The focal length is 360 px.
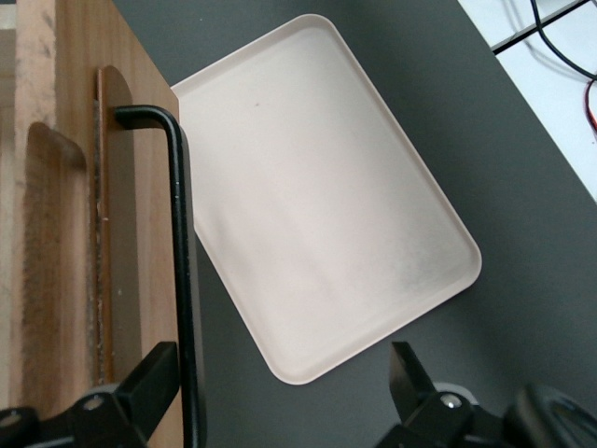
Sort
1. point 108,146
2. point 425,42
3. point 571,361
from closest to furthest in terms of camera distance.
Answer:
point 108,146
point 571,361
point 425,42

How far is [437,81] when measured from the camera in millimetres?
429

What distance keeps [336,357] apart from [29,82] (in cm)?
35.6

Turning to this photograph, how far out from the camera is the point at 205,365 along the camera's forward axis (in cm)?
39.6

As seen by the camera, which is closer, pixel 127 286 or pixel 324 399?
pixel 127 286

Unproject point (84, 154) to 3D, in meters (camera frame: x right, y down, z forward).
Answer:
(-0.086, -0.028, 0.140)

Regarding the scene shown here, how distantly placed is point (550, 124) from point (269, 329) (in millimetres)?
406

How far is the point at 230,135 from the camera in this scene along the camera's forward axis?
0.43 meters

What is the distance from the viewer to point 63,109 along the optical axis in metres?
0.13

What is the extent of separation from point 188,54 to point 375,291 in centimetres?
36.5

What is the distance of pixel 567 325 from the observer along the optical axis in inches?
15.34

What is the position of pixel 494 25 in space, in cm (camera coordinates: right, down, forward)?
(23.8, -24.6, 44.1)

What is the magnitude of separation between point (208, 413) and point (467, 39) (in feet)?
1.74

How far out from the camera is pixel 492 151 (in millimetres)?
417

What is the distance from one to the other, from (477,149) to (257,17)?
313 millimetres

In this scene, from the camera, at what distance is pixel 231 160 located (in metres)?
0.42

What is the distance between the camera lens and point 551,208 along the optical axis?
16.00 inches

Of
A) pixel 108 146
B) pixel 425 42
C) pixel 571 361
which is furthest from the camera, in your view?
pixel 425 42

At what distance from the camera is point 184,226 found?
150 millimetres

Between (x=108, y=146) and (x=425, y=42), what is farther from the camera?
(x=425, y=42)

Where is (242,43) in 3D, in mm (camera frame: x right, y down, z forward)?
(-74, -225, 443)

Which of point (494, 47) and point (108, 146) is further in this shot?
point (494, 47)

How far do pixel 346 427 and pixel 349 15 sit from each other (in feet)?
1.58
